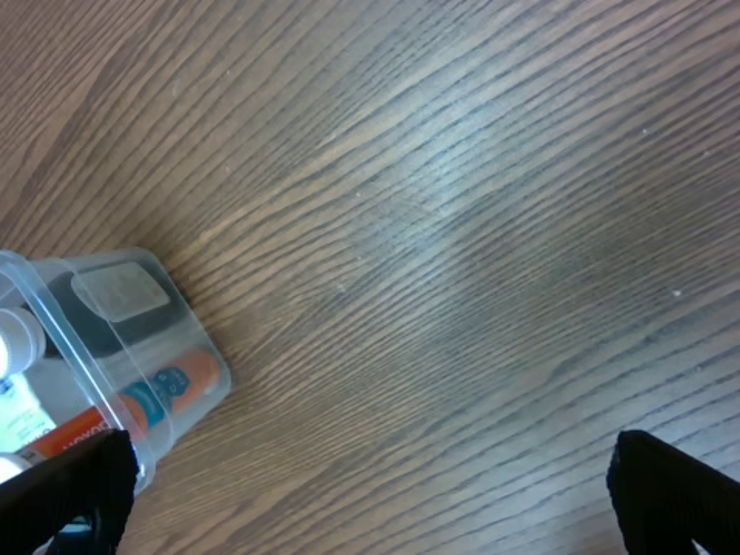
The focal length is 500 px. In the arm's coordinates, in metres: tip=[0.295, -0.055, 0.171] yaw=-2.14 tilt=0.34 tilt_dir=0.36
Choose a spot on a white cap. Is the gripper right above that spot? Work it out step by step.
White cap: pixel (2, 336)
Spot straight below the gripper: (461, 268)
Offset right in the picture ~ -0.183 m
Offset up in the picture ~ -0.020 m
Picture right, in the arm's axes = (cos(yaw), sin(yaw)) = (cos(-2.14), sin(-2.14)) = (-0.539, -0.842)
Picture up, in the arm's axes = (-sin(yaw), cos(yaw)) = (0.842, -0.539)
Move = offset right * picture right + offset up * picture up = -0.183 * (-0.539, -0.842) + (-0.020) * (0.842, -0.539) = (0.082, 0.165) m
Target = tip + move = (0.295, -0.055) + (0.082, 0.165) = (0.377, 0.110) m
Length of the move = sqrt(0.082**2 + 0.165**2) = 0.184 m
Lined up (within 0.02 m)? 0.184 >= 0.02, so no
